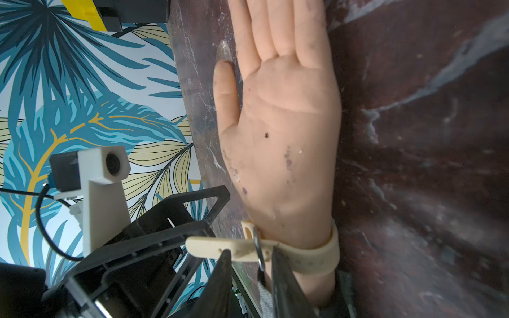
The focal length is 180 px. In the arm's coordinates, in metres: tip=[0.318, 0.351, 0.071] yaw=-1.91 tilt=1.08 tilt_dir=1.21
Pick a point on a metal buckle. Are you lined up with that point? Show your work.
Metal buckle: pixel (257, 247)
Going straight down, the gripper lands at: (254, 257)
Error right in the image ~ 0.001 m
Error up in the image ~ 0.004 m
Image right, in the arm's axes = (cos(yaw), sin(yaw)) = (cos(-1.91), sin(-1.91)) = (-0.333, -0.943)
Image up, in the arm's axes = (-sin(yaw), cos(yaw)) = (0.943, -0.333)
Move = error right * image right + error up * image up = 0.001 * (-0.333, -0.943) + 0.004 * (0.943, -0.333) = (0.003, -0.002) m
Target = tip + move = (0.318, 0.351) + (0.003, -0.002) = (0.321, 0.349) m
Distance to move = sqrt(0.003**2 + (-0.002)**2) = 0.004 m
Lined up (within 0.02 m)? 0.004 < 0.02, so yes
